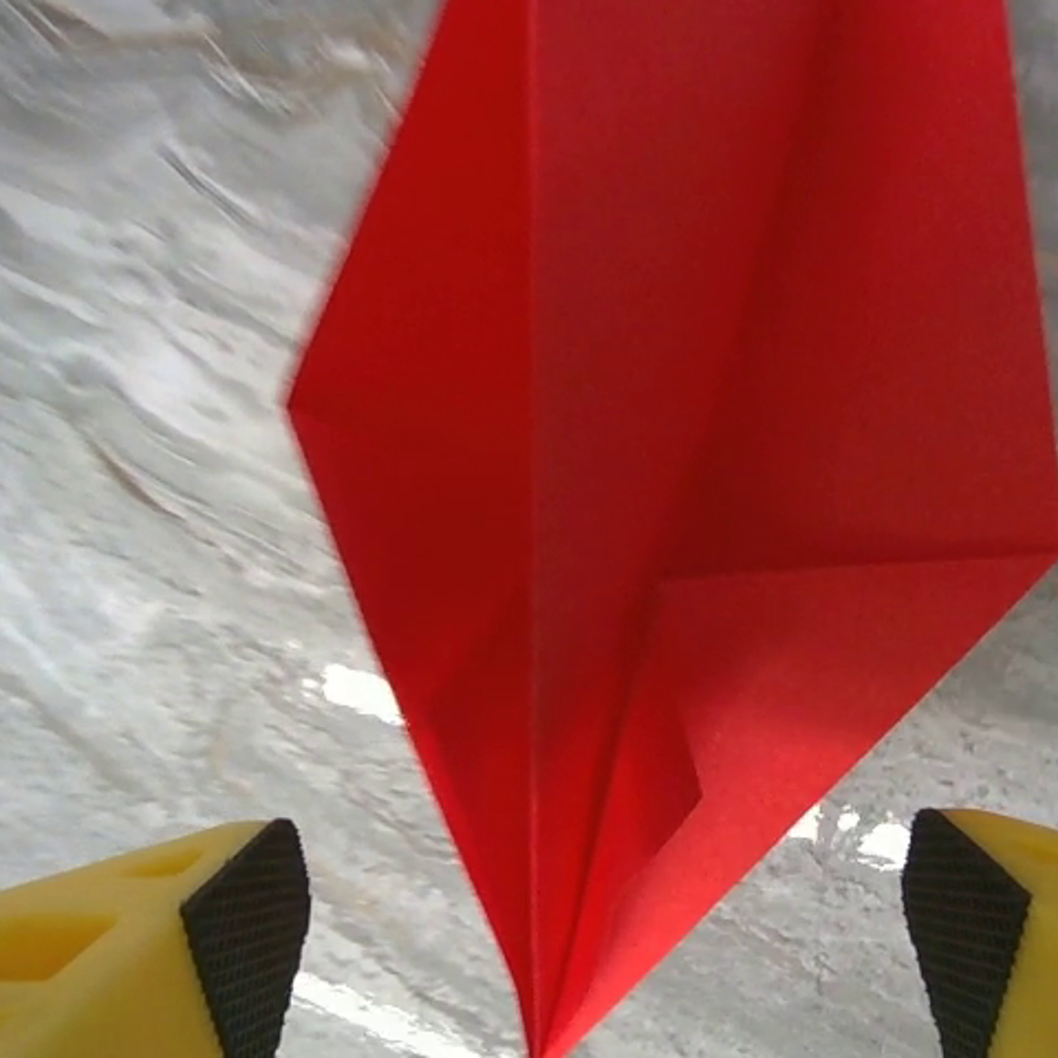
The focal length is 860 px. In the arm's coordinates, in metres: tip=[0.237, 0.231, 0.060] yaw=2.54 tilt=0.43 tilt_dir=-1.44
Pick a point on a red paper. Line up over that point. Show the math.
Red paper: at (649, 640)
Where the gripper would land: (677, 736)
Gap right in the picture ≈ -0.004 m
Gap up in the picture ≈ 0.014 m
Picture right, in the arm's axes = (cos(yaw), sin(yaw)) = (cos(2.54), sin(2.54)) = (-0.824, 0.566)
Picture up, in the arm's axes = (-sin(yaw), cos(yaw)) = (-0.566, -0.824)
Move = gap right × picture right + gap up × picture up = -0.004 × (-0.824, 0.566) + 0.014 × (-0.566, -0.824) = (-0.005, -0.014) m
Target = tip + move = (0.237, 0.231) + (-0.005, -0.014) = (0.232, 0.217) m
Distance to move = √((-0.005)² + (-0.014)²) = 0.015 m
Lined up before the move (within 0.02 m)? 0.015 < 0.02, so yes
